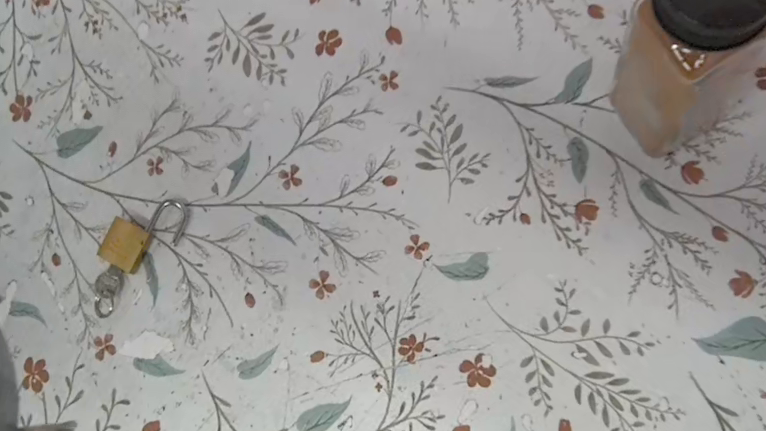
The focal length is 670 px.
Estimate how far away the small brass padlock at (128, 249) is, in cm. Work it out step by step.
Real size ≈ 6.6 cm
Edges: (94, 286), (175, 200)
Size in the image = √((175 − 94)² + (286 − 200)²) = 118 px
Distance = focal length × real size ÷ size in the image = 670 × 6.6 ÷ 118 = 37.5 cm
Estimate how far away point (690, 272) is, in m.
0.32
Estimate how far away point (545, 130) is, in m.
0.35
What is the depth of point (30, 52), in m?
0.44
